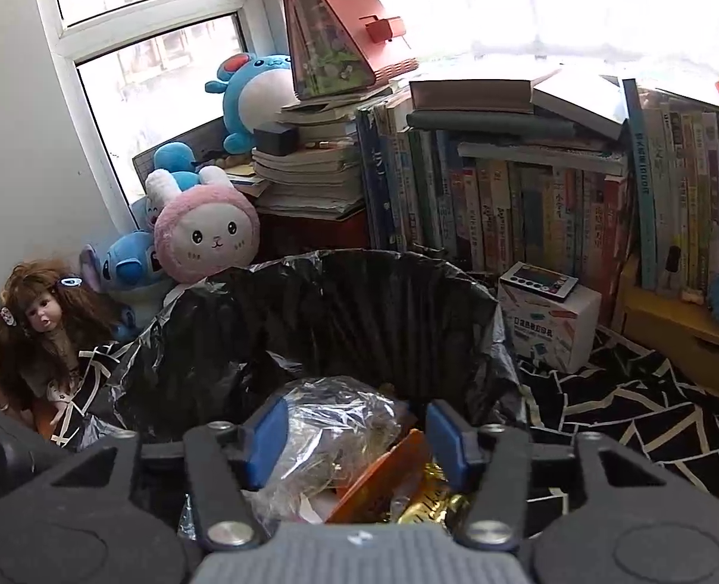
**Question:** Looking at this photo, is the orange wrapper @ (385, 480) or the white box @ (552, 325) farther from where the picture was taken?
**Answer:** The white box.

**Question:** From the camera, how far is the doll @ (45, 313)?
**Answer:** Approximately 574 millimetres.

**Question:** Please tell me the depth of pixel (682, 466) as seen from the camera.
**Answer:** Approximately 340 millimetres.

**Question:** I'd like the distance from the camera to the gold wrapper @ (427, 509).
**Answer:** Approximately 219 millimetres.

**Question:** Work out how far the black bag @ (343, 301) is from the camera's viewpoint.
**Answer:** Approximately 352 millimetres.

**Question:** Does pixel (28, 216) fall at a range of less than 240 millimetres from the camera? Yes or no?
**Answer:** No.

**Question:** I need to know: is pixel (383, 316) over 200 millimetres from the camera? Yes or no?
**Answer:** Yes.

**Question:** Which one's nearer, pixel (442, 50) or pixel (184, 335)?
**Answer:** Pixel (184, 335).

